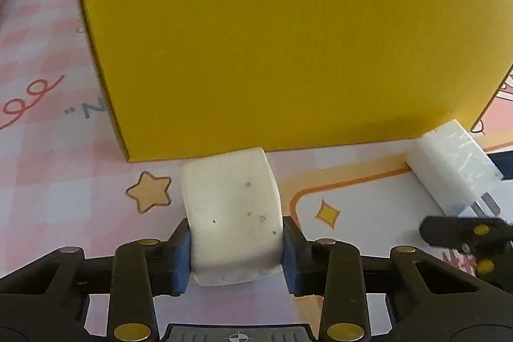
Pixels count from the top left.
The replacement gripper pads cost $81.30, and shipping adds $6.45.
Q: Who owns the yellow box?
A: Can't tell from the photo
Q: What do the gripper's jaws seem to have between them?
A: A whitish block with dark specks
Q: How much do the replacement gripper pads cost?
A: The replacement gripper pads cost $81.30.
Q: Tell me the actual length of the white speckled block @ column 232, row 214. In mm, please. Spell it out.
A: fifty-three millimetres
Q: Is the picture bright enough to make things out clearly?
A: Yes, it's bright enough
